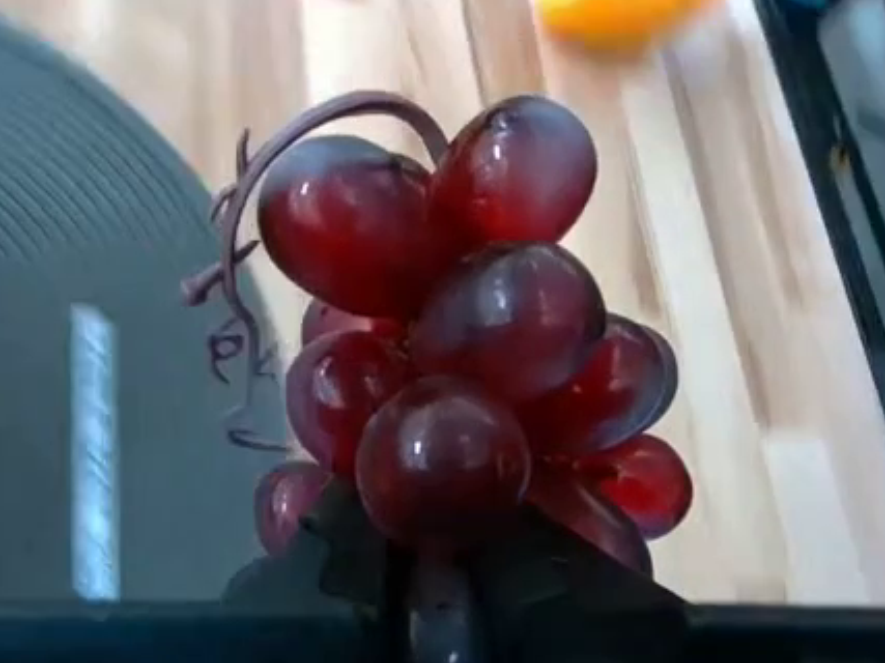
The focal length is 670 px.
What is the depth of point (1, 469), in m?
0.21
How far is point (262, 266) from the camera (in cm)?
26.6
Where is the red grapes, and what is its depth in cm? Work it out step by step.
Location: (461, 349)
Opposite edges: (445, 277), (577, 370)
Apparent span = √((577 − 445)² + (370 − 277)²) = 161 px
Physical span ≈ 2.1 cm
Distance from the camera = focal length × physical span / apparent span = 670 × 2.1 / 161 = 8.7 cm
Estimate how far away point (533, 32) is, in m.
0.36
